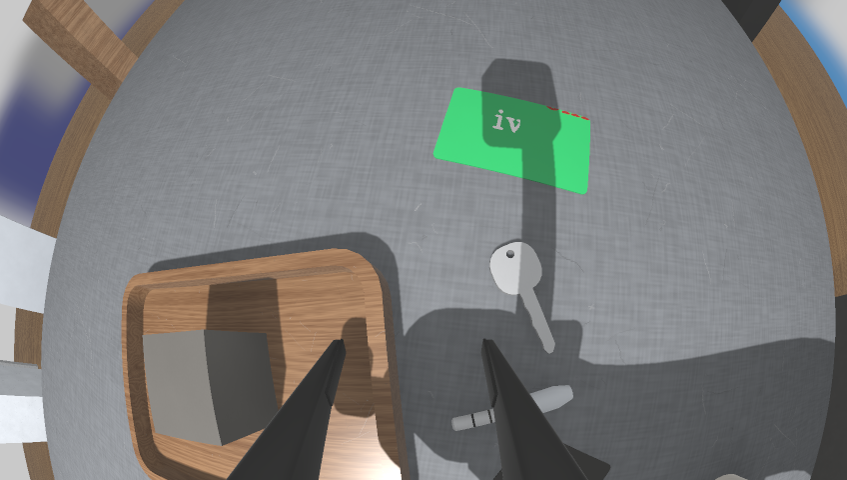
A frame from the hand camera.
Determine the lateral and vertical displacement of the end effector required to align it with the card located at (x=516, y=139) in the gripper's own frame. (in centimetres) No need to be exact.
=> 6 right / 8 up
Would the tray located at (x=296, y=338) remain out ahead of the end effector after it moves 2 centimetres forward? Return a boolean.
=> False
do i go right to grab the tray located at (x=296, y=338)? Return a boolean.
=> False
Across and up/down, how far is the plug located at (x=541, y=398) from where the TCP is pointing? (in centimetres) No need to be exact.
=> 6 right / 1 down
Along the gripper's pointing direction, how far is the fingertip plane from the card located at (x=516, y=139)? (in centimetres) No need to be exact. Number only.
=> 7
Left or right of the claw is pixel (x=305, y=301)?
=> left
